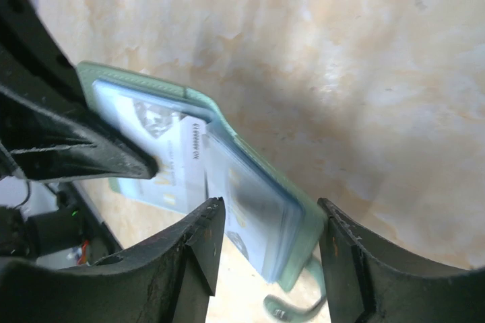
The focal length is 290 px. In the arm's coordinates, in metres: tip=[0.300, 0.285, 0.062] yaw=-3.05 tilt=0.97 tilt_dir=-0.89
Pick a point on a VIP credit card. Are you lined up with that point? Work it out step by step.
VIP credit card: pixel (164, 130)
Spot straight below the gripper: (268, 203)
Offset right in the image ≈ -0.058 m
Offset up in the image ≈ 0.036 m
Image right, in the arm's axes = (cos(yaw), sin(yaw)) = (cos(-3.05), sin(-3.05)) = (-0.996, -0.091)
Image up, in the arm's axes = (-sin(yaw), cos(yaw)) = (0.091, -0.996)
Move = offset right · image right + offset up · image up = -0.058 · (-0.996, -0.091) + 0.036 · (0.091, -0.996) = (0.061, -0.031) m
Target = tip + move = (0.300, 0.285) + (0.061, -0.031) = (0.361, 0.254) m
Length of the move = √(0.061² + (-0.031)²) = 0.068 m
Lined up (within 0.02 m)? 0.068 ≥ 0.02, so no
